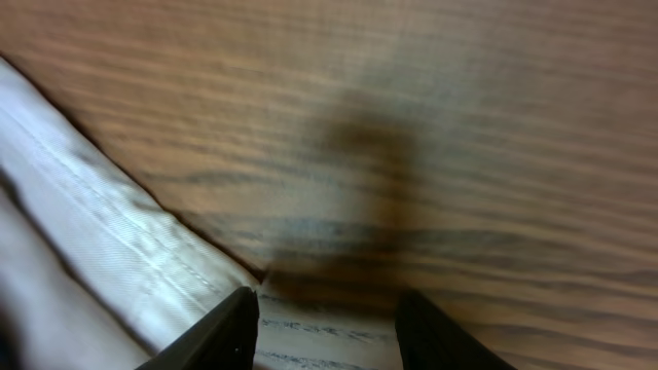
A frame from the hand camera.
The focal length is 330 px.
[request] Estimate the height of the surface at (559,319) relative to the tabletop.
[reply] Roughly 0.000 meters
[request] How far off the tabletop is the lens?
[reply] Roughly 0.102 meters
